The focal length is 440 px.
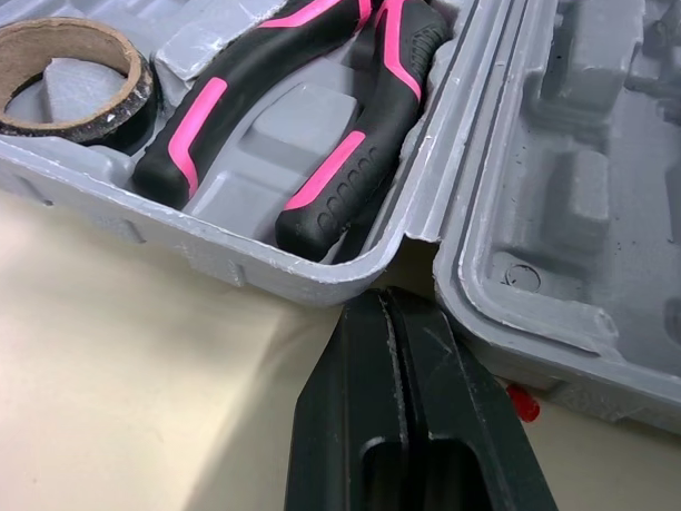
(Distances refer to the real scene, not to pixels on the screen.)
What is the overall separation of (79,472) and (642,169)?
0.464 feet

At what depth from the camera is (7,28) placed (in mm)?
105

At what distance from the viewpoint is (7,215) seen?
0.350 feet

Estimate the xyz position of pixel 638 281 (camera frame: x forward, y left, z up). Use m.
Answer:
(0.093, -0.064, -0.006)

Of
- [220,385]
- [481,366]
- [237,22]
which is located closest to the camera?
[481,366]

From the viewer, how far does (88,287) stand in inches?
3.93

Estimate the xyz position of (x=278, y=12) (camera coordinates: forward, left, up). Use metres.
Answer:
(0.119, 0.017, 0.065)

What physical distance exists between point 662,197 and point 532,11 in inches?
2.40

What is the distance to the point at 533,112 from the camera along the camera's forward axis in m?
0.115

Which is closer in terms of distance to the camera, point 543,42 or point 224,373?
point 224,373

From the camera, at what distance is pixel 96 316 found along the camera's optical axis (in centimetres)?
9.8

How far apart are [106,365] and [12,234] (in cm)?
4.3

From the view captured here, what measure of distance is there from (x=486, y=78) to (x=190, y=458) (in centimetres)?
10.5

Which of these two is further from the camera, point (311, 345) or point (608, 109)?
point (608, 109)

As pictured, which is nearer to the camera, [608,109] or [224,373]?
[224,373]

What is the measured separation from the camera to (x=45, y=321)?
98mm

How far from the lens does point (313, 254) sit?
0.291 feet

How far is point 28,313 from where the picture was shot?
9.8cm

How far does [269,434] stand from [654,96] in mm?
136

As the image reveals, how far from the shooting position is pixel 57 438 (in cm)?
8.5

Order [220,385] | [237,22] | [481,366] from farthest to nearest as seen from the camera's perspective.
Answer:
1. [237,22]
2. [220,385]
3. [481,366]

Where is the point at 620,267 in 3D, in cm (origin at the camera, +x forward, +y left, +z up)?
(9.5, -6.1, -0.3)

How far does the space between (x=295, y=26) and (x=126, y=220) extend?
0.216 ft
